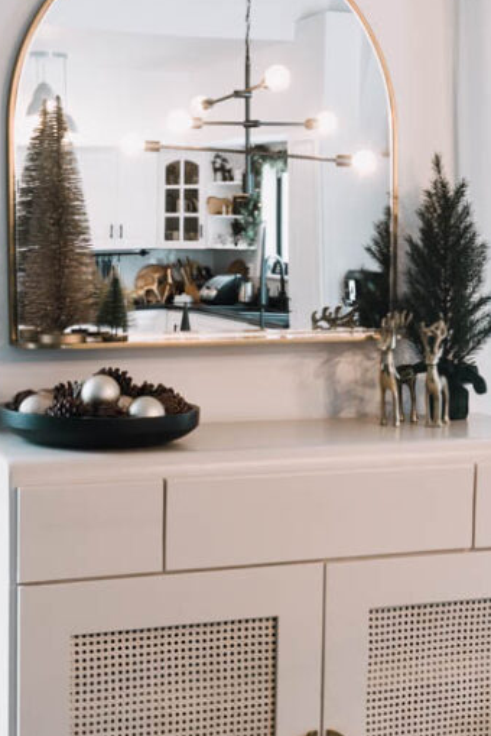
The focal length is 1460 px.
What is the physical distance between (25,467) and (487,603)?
0.89 m

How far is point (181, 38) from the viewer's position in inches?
109

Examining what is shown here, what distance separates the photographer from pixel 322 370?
9.77 ft

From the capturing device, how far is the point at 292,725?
2.45 m

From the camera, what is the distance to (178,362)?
285 cm

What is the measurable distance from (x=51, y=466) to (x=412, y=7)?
1.30 metres

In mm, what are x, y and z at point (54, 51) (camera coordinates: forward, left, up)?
(2683, 349, 576)

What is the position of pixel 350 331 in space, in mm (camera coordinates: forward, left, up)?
(2957, -213, 73)

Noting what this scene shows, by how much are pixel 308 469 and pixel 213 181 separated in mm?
663

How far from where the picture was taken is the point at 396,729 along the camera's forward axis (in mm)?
2539

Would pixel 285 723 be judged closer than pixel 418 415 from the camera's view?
Yes

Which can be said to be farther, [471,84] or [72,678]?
[471,84]

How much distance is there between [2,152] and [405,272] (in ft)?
2.82

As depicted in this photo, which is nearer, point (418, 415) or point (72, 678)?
point (72, 678)

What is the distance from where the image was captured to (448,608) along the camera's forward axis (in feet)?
8.43

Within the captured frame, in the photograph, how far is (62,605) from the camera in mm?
2299

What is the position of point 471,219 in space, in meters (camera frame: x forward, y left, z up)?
(2.99, -0.46, 0.30)

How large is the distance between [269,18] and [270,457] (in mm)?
921

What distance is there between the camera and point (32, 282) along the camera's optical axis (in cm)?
269

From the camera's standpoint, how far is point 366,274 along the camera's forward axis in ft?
9.71

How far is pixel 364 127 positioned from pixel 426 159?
0.17 meters
